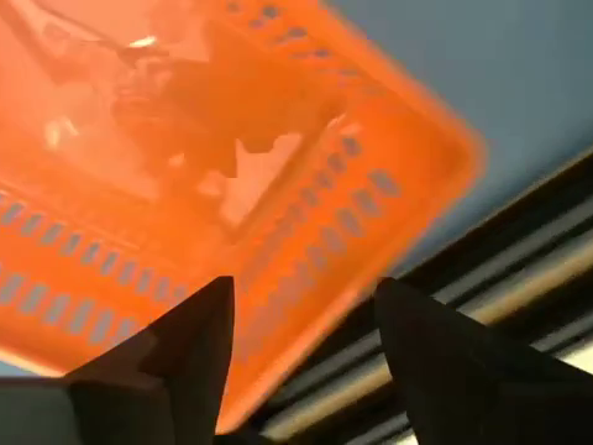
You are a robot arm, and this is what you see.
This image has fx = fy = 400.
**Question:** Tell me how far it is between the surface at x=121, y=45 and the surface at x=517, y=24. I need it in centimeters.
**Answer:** Approximately 12.4 centimeters.

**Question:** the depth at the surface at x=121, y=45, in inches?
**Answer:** Approximately 4.6 inches.

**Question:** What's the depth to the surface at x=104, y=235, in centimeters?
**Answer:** Approximately 15.0 centimeters.

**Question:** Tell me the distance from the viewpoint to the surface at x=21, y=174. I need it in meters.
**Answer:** Approximately 0.133 meters.

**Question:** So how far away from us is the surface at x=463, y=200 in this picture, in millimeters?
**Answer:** Approximately 162 millimeters.

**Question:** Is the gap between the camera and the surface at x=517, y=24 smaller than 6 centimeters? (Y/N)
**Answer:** N.

